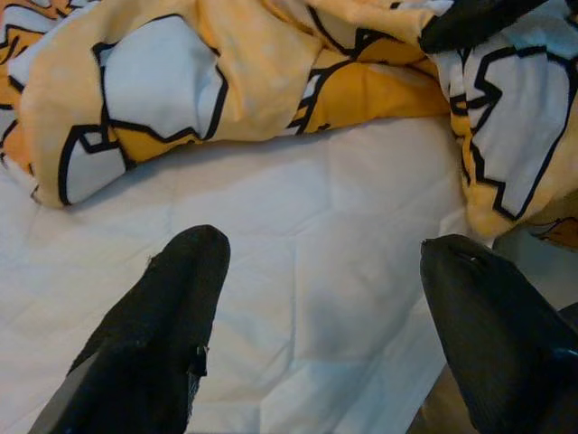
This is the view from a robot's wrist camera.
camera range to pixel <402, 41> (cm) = 25.4
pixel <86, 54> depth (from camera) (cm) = 25.3
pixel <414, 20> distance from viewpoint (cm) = 22.7
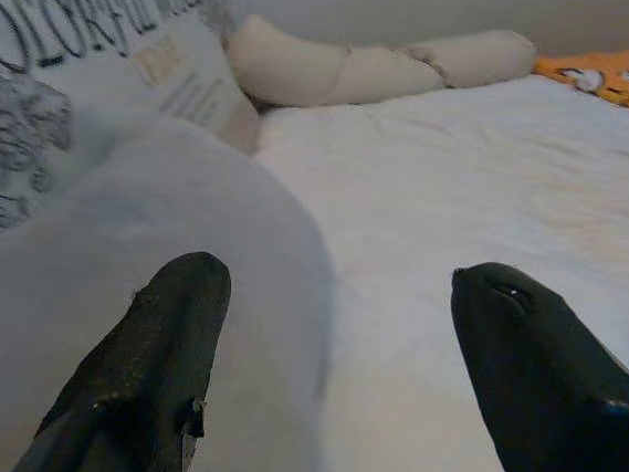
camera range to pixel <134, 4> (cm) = 59.0
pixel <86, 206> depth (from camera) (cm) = 21.9
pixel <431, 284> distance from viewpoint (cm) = 46.8
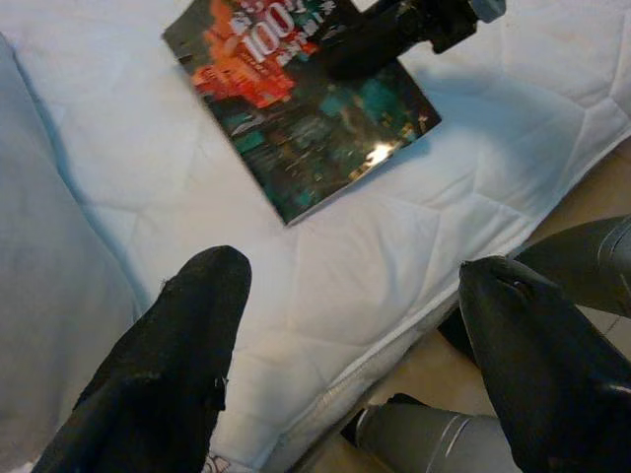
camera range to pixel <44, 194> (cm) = 21.1
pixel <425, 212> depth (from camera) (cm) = 32.0
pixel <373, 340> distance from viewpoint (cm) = 31.7
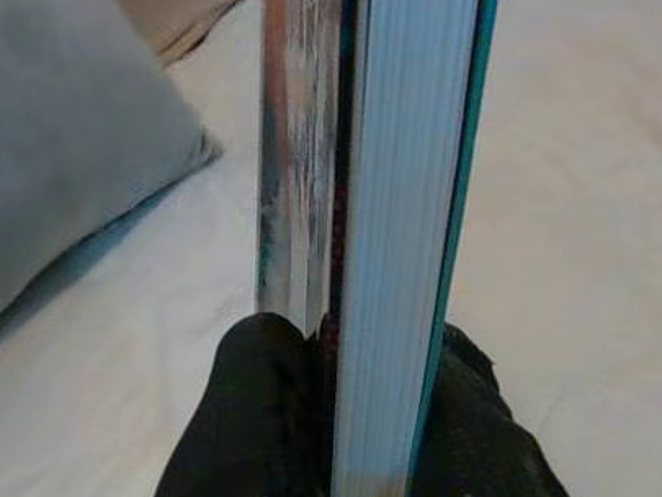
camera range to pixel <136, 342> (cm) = 33.4
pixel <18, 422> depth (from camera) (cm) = 30.7
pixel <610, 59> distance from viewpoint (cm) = 45.6
